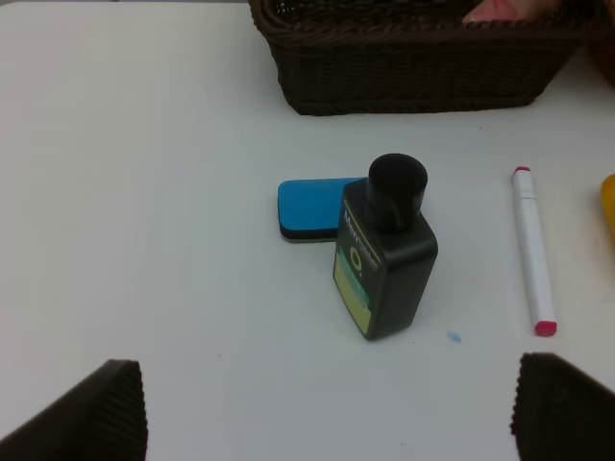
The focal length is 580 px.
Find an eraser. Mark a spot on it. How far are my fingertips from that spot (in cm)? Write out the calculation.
Where the fingertips would meet: at (328, 376), depth ~ 12.4 cm
Eraser: at (312, 207), depth ~ 44.5 cm
Forward = object depth - fingertip depth = 44.5 - 12.4 = 32.1 cm
Right of the fingertips ~ -0.3 cm
Down from the fingertips ~ -5.0 cm
Straight-line distance = sqrt(forward**2 + right**2 + down**2) = sqrt(32.1**2 + (-0.3)**2 + (-5.0)**2) = 32.5 cm
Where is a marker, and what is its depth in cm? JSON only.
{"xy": [533, 252], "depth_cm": 43.5}
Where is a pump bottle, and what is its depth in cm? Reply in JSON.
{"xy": [384, 254], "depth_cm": 32.3}
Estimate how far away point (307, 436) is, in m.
0.361
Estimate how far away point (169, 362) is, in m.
0.384
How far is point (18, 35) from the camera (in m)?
0.564
